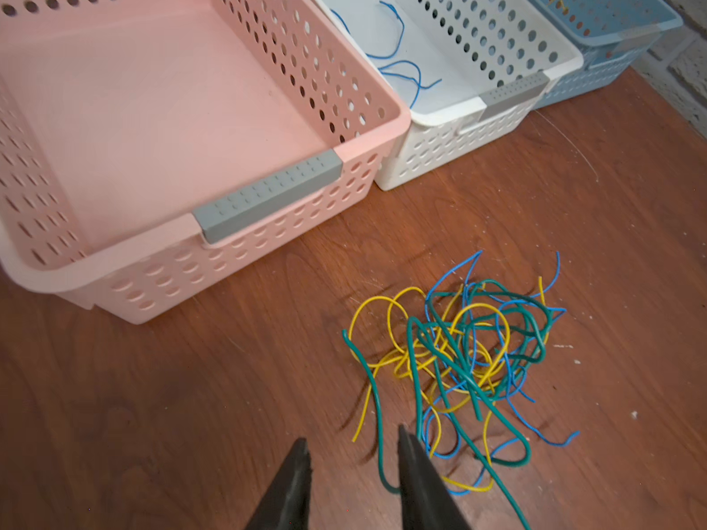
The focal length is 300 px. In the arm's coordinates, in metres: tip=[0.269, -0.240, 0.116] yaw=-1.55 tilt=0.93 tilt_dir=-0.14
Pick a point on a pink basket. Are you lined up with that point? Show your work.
Pink basket: pixel (169, 282)
Going straight down, the gripper lands at: (324, 434)
Gap right in the image ≈ -0.095 m
Gap up in the image ≈ 0.073 m
Image right, in the arm's axes = (cos(yaw), sin(yaw)) = (cos(-1.55), sin(-1.55)) = (0.021, -1.000)
Image up, in the arm's axes = (-sin(yaw), cos(yaw)) = (1.000, 0.021)
Move = gap right × image right + gap up × image up = -0.095 × (0.021, -1.000) + 0.073 × (1.000, 0.021) = (0.071, 0.097) m
New position = tip + move = (0.269, -0.240) + (0.071, 0.097) = (0.340, -0.143) m
Distance to move = √(0.071² + 0.097²) = 0.120 m
Lined up (within 0.02 m)? 0.120 ≥ 0.02, so no
